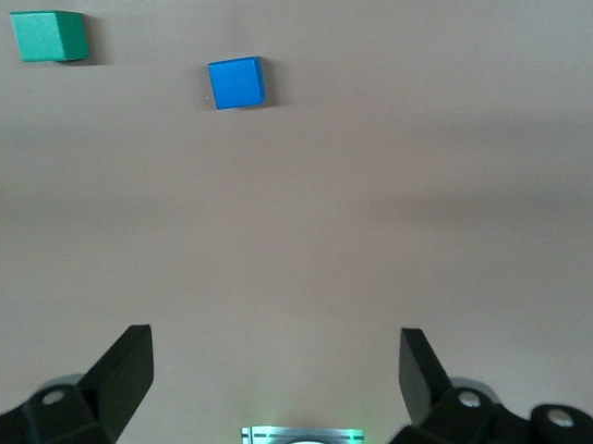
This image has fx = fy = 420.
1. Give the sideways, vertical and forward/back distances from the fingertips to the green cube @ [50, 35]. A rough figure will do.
256 millimeters to the left, then 183 millimeters up, then 297 millimeters forward
